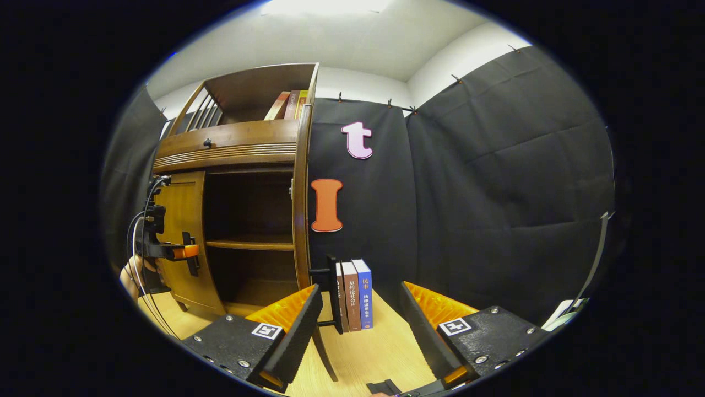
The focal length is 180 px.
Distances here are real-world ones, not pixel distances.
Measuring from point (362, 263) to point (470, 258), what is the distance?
1.927 feet

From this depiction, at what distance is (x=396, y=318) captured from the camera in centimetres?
49.4

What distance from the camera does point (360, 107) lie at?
1163mm

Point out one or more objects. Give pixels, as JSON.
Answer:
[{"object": "light wooden floor", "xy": [374, 347]}]

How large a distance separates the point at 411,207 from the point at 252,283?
1050 millimetres

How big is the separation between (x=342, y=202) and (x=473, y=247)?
77.4cm

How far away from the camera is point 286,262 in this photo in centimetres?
78.7

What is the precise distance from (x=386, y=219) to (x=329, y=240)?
1.214 ft

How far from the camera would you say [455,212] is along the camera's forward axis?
2.804 ft

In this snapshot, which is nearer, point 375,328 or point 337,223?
point 375,328

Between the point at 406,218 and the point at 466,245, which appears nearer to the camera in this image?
the point at 466,245

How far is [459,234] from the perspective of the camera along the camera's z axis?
80.6cm

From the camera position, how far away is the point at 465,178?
806mm

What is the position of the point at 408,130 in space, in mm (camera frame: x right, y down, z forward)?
(448, -657, 1274)

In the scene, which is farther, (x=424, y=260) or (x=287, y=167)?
(x=424, y=260)

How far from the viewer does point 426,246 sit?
40.16 inches

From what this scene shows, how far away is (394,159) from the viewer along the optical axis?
1132 mm

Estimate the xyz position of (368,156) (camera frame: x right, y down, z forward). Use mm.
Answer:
(98, -333, 1097)
